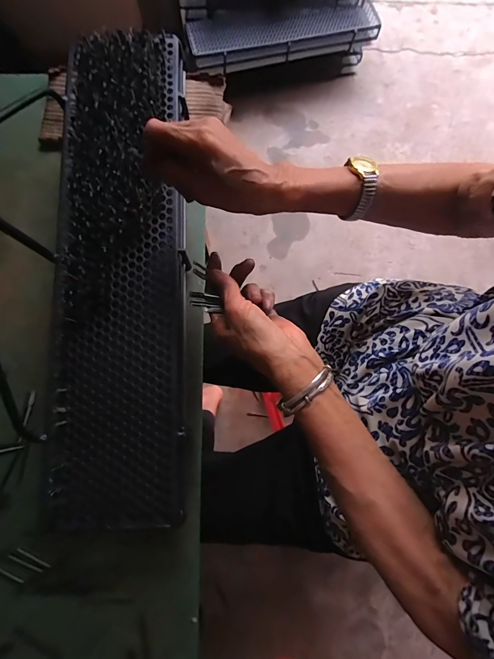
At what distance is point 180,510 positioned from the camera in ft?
1.198

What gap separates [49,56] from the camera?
1145 mm

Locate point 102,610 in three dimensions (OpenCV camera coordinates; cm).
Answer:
(-16.7, 32.5, 38.0)

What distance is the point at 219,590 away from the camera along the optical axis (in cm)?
87.4

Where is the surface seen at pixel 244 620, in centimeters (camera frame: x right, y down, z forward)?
(-0.6, 76.3, 86.2)

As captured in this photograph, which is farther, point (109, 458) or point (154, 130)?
point (109, 458)

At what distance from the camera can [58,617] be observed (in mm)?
376

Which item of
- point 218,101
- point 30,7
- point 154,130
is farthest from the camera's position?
point 30,7

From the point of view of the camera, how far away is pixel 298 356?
11.42 inches

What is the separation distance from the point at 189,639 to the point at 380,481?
303 millimetres

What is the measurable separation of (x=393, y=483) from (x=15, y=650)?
1.497 ft

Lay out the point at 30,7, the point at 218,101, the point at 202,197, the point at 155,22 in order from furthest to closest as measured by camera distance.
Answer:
the point at 155,22
the point at 30,7
the point at 218,101
the point at 202,197

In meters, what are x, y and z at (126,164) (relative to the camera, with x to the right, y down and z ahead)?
(-0.141, -0.192, 0.382)

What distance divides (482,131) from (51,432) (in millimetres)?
1599

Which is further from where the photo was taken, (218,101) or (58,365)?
(218,101)

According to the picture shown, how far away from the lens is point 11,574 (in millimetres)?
378

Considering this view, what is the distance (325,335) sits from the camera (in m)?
0.470

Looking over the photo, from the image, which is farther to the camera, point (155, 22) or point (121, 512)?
point (155, 22)

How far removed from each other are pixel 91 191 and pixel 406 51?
4.837 feet

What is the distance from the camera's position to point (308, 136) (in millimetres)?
1184

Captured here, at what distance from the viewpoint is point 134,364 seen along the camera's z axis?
36.5 cm

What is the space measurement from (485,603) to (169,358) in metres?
0.326

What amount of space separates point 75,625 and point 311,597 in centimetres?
80.9
